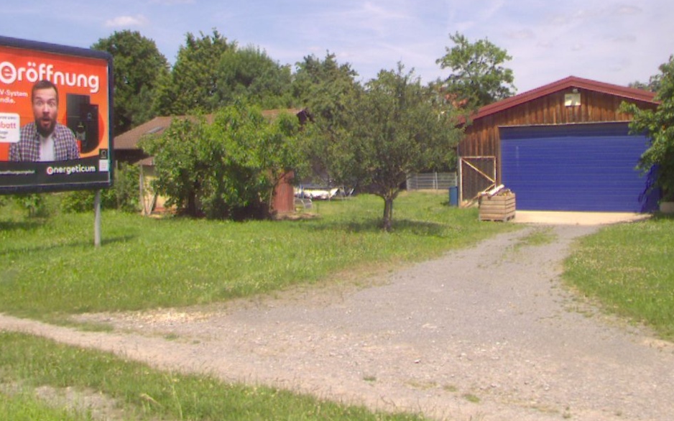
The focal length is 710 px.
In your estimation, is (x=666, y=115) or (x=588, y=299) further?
(x=666, y=115)

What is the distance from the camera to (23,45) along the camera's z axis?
1351 centimetres

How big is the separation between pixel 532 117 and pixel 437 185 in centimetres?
1516

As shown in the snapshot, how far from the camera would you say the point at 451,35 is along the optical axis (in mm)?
60710

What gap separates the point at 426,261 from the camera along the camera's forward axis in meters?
14.8

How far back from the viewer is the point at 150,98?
5739 centimetres

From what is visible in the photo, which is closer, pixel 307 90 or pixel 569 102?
pixel 569 102

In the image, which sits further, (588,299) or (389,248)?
(389,248)

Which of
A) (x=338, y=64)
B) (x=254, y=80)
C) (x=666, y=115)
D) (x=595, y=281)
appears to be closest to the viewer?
(x=595, y=281)

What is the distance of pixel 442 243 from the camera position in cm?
1776

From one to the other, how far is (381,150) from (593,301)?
846 cm

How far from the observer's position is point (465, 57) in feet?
193

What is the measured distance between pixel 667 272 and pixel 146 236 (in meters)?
11.4

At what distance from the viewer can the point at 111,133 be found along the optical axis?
1540 centimetres

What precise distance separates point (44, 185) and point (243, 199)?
6953 millimetres

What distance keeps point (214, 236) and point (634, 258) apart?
9.36 metres

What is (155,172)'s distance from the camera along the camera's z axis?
25646mm

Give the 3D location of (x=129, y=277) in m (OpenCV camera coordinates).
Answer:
(-3.30, 1.02, 11.47)

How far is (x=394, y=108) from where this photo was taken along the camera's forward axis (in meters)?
17.8

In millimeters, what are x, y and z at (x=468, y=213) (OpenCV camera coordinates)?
(5008, 85, 26638)

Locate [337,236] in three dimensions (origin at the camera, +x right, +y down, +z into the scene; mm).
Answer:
(28, 589, 17545)

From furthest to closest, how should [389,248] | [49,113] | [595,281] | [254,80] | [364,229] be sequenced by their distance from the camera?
1. [254,80]
2. [364,229]
3. [389,248]
4. [49,113]
5. [595,281]

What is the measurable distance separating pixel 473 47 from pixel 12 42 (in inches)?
1983
